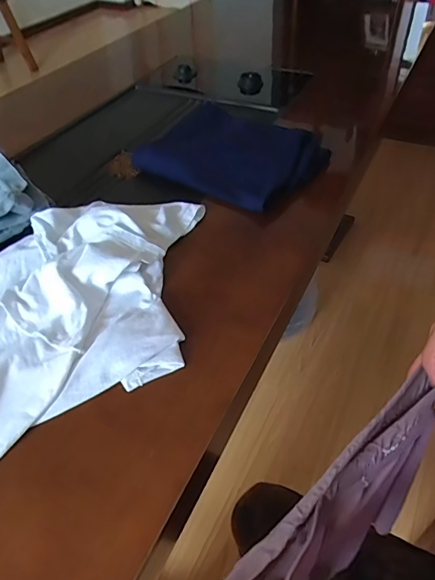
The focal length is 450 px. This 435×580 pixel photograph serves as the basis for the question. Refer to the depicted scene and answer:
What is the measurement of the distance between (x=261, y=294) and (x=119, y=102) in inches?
26.92

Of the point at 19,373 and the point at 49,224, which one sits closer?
the point at 19,373

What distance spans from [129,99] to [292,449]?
35.53 inches

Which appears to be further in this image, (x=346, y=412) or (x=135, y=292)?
(x=346, y=412)

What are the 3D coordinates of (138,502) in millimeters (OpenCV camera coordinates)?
(-64, 171, 363)

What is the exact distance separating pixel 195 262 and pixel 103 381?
0.682ft

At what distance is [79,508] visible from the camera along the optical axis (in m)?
0.357

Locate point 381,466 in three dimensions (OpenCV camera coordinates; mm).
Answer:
(110, 118, 301)

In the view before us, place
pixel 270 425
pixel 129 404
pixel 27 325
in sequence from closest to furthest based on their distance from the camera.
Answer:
pixel 129 404 → pixel 27 325 → pixel 270 425

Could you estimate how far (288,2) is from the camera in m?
2.282

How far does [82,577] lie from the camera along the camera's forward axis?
1.057 feet

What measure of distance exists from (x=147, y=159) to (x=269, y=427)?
2.359 feet

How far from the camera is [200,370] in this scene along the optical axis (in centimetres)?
46.0

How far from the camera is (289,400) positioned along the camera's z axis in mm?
1174

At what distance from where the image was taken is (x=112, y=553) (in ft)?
1.099

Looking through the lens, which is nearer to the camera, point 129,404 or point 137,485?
point 137,485

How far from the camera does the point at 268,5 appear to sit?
2.521 meters

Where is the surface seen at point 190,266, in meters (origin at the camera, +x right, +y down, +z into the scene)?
(-0.035, -0.030, 0.576)

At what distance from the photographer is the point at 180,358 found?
45.9 centimetres

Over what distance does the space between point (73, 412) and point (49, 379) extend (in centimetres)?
4.1

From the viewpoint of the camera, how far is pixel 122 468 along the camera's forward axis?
0.380 meters

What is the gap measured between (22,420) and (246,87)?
2.909 ft

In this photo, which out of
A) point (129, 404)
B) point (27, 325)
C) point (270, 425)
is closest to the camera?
point (129, 404)
